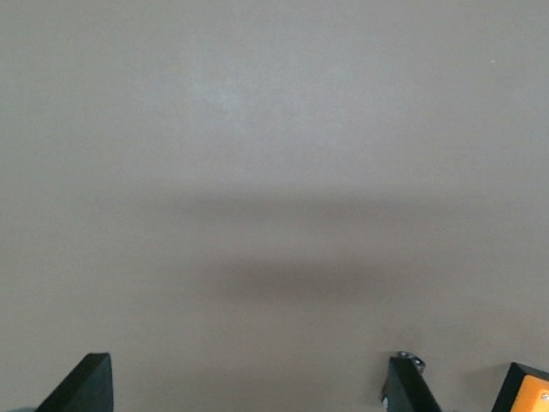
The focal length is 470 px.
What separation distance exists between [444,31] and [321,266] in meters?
0.281

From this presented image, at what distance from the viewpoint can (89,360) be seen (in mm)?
144

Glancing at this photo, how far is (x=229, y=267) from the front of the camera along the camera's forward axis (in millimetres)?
523

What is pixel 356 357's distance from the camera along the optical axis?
535 mm

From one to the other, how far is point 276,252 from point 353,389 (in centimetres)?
18.3

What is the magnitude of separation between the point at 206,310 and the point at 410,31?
373mm

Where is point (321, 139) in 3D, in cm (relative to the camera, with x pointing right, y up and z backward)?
(5.1, 7.1, -50.1)

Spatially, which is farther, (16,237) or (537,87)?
(16,237)

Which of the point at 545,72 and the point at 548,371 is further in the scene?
the point at 548,371

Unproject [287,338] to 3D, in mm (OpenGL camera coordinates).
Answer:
(15, -149, -533)

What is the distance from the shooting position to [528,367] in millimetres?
529

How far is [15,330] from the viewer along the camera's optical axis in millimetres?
539

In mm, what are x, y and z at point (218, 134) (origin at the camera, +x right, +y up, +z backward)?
(-59, 76, -502)

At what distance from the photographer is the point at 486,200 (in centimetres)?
50.6

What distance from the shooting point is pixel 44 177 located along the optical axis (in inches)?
20.21

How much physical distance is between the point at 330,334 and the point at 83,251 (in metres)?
0.290

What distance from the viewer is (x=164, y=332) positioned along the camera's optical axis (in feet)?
1.757

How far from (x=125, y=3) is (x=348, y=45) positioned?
235mm

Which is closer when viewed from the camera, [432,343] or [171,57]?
[171,57]

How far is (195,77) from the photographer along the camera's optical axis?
494 millimetres

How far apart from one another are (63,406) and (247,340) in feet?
1.402
